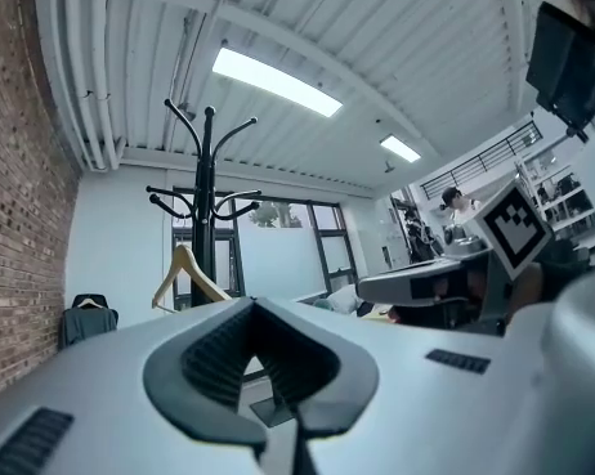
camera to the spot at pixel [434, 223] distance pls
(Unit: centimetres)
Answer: 475.8 cm
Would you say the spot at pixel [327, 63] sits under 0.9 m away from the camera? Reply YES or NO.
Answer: NO
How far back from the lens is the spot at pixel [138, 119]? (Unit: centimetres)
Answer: 137.6 cm
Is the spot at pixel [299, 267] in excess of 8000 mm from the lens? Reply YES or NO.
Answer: NO
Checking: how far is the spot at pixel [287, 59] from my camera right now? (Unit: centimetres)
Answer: 132.1 cm
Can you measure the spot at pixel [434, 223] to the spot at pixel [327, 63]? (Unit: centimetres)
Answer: 490.6 cm
